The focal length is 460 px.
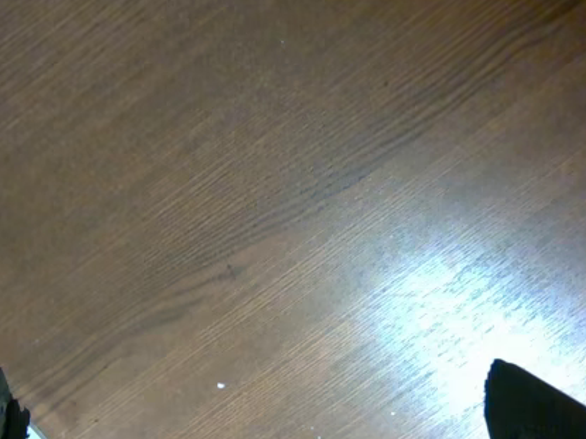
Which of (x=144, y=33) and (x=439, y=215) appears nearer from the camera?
(x=144, y=33)

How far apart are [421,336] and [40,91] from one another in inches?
12.51

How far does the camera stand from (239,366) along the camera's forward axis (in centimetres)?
32.6

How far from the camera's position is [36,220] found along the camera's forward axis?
0.934 ft

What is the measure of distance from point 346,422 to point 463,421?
93 millimetres

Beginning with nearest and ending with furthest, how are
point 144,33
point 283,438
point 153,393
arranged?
point 144,33
point 153,393
point 283,438

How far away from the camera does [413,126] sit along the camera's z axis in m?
0.336

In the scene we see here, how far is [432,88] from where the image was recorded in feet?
1.102

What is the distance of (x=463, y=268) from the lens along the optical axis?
0.356 meters

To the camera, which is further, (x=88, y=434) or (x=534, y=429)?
(x=88, y=434)

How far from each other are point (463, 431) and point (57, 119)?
37.6 cm

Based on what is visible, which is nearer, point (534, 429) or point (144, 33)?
point (534, 429)

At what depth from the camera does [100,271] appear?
0.298m

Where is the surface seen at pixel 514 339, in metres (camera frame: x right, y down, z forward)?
(0.167, 0.091, 0.372)

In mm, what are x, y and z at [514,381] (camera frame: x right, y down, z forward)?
(39, 29, 87)

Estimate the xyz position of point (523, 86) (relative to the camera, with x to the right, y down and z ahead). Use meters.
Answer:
(0.162, -0.094, 0.350)

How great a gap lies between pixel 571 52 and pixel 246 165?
0.247m

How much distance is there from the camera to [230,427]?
330 millimetres

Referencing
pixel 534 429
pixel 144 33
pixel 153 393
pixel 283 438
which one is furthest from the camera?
pixel 283 438

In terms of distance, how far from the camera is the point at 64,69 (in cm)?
27.9

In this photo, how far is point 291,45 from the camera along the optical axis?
1.020ft

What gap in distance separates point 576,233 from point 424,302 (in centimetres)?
12.8

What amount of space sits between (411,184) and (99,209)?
8.58 inches
